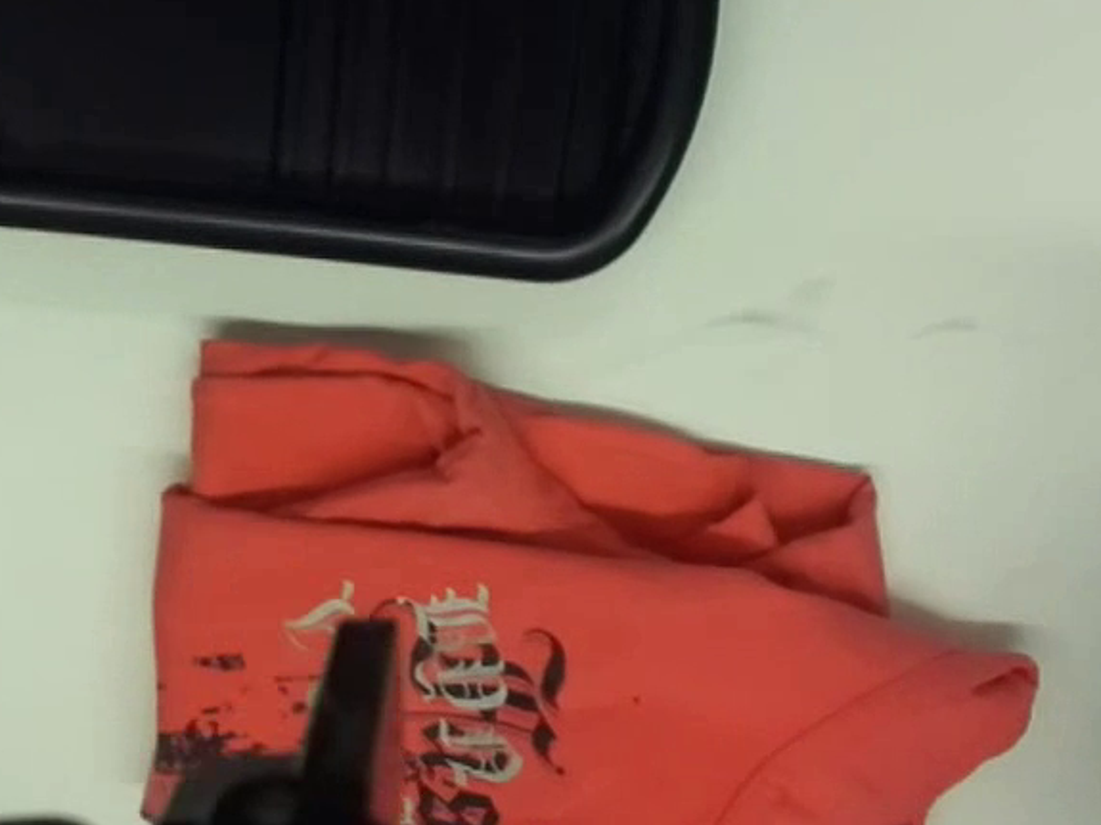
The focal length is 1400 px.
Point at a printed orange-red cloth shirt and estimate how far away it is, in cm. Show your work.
Location: (684, 724)
Endpoints: (159, 554), (976, 765)
Apparent span = √((976 - 159)² + (765 - 554)²) = 844 px
True span ≈ 29.5 cm
Distance = focal length × true span / apparent span = 1400 × 29.5 / 844 = 48.9 cm
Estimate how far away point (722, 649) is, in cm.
47.4
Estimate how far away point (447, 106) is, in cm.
45.1
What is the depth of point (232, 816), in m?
0.12
